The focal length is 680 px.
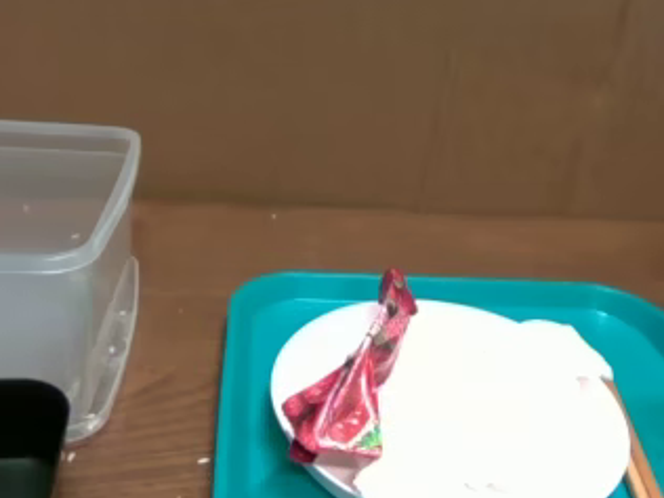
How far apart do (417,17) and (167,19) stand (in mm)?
198

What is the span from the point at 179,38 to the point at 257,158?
0.116 m

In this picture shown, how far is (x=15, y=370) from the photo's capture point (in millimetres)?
305

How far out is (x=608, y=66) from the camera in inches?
23.54

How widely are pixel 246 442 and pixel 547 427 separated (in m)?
0.163

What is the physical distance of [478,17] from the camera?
56.7 cm

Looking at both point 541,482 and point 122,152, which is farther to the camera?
point 122,152

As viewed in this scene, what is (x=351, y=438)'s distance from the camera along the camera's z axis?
30.6 centimetres

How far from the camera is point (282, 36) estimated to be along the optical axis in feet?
1.829

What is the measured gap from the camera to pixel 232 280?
0.493 meters

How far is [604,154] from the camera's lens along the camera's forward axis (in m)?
0.637

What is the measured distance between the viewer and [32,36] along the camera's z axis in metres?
0.536

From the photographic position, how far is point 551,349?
0.409m

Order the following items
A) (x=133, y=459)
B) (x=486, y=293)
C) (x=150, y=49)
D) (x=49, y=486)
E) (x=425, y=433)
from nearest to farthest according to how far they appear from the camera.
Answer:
(x=49, y=486), (x=133, y=459), (x=425, y=433), (x=486, y=293), (x=150, y=49)

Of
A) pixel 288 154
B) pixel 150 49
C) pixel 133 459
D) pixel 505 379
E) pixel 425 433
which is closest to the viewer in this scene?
pixel 133 459

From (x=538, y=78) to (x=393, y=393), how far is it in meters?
0.342

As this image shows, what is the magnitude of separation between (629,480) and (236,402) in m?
0.205

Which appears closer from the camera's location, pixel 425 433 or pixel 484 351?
pixel 425 433

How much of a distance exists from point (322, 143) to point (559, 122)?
0.213 metres

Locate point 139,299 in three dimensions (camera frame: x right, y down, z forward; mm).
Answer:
(-129, 34, 457)

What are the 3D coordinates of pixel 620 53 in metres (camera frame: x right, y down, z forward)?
(0.248, -0.167, 0.594)

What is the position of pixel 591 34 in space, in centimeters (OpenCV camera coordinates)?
(21.8, -17.9, 58.4)

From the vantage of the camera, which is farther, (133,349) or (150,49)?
(150,49)
